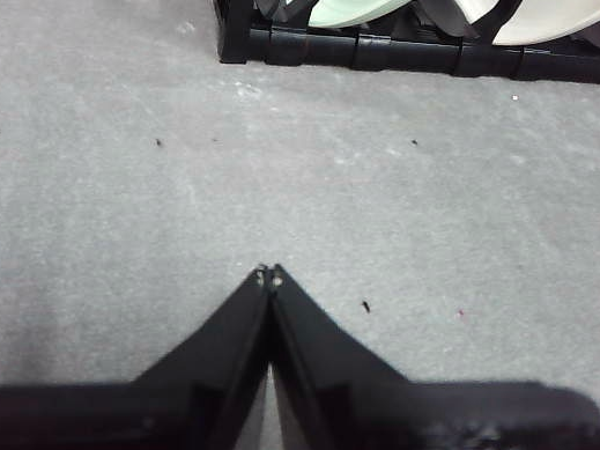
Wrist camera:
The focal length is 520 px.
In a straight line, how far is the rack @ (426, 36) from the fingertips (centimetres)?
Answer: 28.8 cm.
